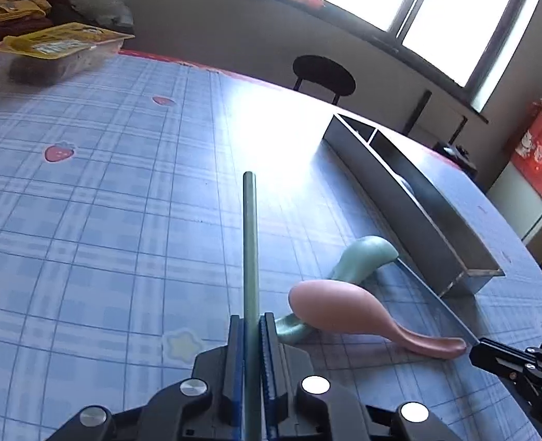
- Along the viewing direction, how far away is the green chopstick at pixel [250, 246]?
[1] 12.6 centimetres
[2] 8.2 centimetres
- [1] 12.6 centimetres
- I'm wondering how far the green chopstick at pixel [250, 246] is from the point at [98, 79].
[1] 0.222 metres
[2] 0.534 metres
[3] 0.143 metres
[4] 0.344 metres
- [4] 0.344 metres
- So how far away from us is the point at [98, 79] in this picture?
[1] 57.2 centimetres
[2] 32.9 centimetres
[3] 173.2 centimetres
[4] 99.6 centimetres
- [2] 32.9 centimetres
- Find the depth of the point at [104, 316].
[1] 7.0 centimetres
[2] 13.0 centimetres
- [2] 13.0 centimetres
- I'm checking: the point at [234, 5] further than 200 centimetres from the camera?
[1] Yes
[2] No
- [2] No
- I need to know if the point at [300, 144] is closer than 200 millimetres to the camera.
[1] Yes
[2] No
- [2] No
